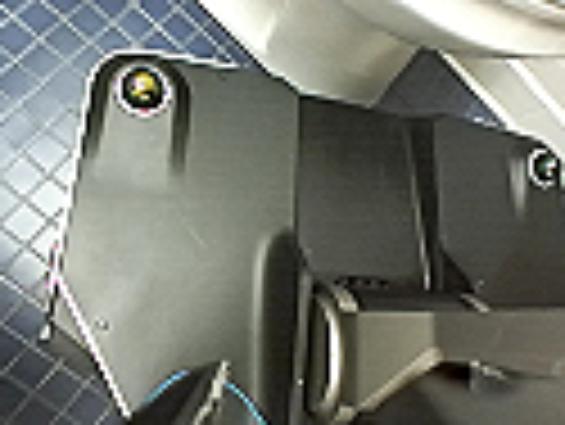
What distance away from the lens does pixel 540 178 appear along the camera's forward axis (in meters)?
0.576

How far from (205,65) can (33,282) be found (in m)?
0.432

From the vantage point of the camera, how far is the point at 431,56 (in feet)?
2.996

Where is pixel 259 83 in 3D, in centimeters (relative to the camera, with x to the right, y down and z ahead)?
(-2.7, -15.1, 47.8)

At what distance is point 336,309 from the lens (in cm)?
35.3

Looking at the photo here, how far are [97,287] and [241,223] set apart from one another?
15.1cm

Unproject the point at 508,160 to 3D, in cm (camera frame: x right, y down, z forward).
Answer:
(31.5, -7.2, 56.7)

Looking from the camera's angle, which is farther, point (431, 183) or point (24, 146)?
point (24, 146)

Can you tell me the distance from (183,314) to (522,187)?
48.4 centimetres

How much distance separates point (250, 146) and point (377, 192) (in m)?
0.183

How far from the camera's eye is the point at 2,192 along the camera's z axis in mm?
614

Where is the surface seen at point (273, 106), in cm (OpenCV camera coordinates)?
(-1.1, -12.4, 47.6)

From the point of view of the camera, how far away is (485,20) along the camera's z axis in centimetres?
40.2

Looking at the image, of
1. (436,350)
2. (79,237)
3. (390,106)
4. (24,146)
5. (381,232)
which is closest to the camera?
(436,350)

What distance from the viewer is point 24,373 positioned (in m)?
0.596

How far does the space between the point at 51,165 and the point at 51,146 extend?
29mm

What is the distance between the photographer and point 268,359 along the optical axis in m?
0.390

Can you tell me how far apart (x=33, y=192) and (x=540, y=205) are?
2.472ft

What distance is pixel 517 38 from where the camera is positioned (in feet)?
1.367

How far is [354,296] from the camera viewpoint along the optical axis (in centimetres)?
37.7

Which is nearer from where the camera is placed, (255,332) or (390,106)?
(255,332)

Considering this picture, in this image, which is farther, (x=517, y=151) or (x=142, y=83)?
(x=517, y=151)

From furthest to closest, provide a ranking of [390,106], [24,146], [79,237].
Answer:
1. [390,106]
2. [24,146]
3. [79,237]
